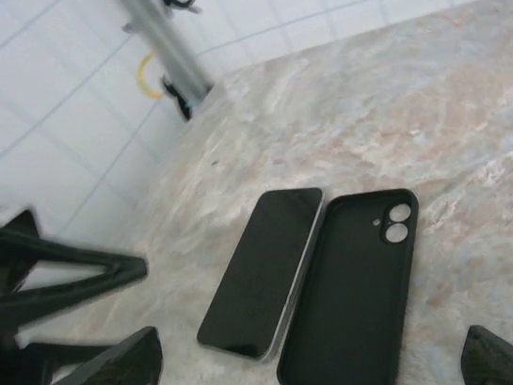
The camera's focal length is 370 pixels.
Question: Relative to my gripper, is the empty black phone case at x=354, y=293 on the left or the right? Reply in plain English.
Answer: That's right.

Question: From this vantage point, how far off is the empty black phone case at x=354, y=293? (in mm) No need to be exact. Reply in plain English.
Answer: About 244 millimeters.

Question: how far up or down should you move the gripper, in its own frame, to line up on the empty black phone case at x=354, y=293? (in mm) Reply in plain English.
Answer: Go 81 millimeters down.

